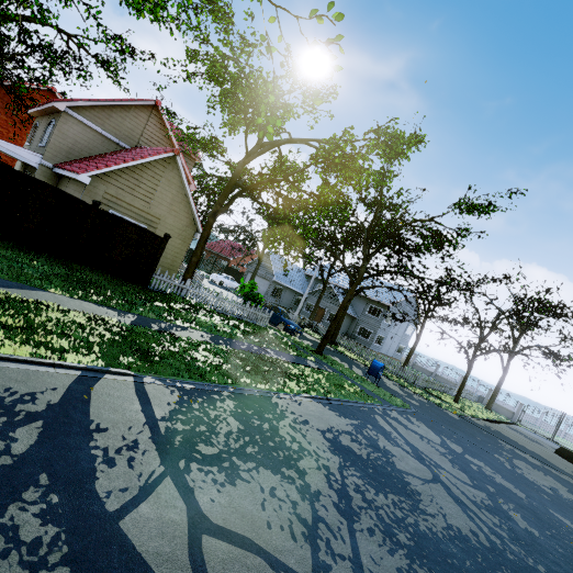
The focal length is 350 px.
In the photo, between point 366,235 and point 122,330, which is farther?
point 366,235

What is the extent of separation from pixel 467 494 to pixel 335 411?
380 cm

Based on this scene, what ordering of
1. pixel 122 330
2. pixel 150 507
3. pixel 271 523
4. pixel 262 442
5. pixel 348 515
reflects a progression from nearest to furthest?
pixel 150 507 < pixel 271 523 < pixel 348 515 < pixel 262 442 < pixel 122 330

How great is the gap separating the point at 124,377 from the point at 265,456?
2.94 metres

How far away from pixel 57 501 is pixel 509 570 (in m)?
7.08

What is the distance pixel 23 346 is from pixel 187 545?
410 centimetres

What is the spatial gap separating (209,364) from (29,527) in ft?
21.1

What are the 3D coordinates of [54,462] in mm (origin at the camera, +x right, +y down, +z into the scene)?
(-2450, 1867, 3534)

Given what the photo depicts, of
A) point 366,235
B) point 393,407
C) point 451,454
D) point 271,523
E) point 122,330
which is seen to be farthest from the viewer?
point 366,235

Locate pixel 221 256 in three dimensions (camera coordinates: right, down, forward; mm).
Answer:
(-11439, -5049, 60786)

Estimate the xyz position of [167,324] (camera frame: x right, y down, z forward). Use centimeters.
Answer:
(-383, 125, 1107)

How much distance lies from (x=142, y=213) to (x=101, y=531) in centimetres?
1673

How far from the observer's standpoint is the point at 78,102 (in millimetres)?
18380

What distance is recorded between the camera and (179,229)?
63.2 ft

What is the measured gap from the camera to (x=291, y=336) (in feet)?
79.0

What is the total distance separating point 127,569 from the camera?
279 cm

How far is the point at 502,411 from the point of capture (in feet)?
141

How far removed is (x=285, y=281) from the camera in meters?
47.2

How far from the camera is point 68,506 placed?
3102mm

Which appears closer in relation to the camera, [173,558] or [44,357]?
[173,558]

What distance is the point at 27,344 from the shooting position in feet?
18.3

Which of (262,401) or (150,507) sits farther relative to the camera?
(262,401)

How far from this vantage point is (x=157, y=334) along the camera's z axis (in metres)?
9.49
